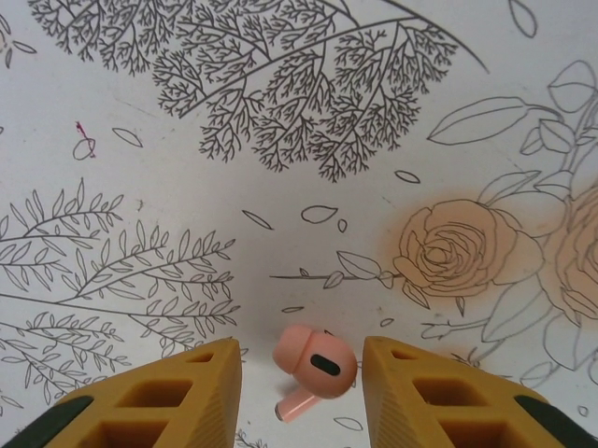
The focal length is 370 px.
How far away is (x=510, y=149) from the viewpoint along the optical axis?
0.08 metres

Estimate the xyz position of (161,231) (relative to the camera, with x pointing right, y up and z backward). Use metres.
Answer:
(-0.036, -0.002, -0.095)

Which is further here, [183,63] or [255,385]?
[255,385]

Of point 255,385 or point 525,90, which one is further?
point 255,385

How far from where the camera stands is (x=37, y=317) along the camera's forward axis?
0.359 ft

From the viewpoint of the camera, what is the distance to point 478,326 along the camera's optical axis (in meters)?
0.10

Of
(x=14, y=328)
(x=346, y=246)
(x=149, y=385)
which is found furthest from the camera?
(x=14, y=328)

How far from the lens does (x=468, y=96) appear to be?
0.08m

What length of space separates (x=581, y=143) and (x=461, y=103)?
0.03 meters

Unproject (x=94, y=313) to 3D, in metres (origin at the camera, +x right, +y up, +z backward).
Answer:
(-0.060, -0.026, -0.107)

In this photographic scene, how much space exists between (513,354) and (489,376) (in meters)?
0.03

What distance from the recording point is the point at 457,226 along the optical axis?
8.7 centimetres

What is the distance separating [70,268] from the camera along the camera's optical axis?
0.10 metres

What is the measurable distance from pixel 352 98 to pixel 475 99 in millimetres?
26

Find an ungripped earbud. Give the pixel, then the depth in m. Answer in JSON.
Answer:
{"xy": [316, 362], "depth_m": 0.093}

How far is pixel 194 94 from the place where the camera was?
8.3cm

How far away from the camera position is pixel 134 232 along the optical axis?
96mm
